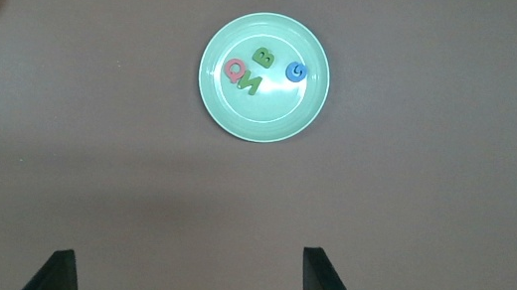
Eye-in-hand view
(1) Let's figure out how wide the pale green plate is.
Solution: ~19.9 centimeters
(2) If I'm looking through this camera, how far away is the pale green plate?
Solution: ~60.0 centimeters
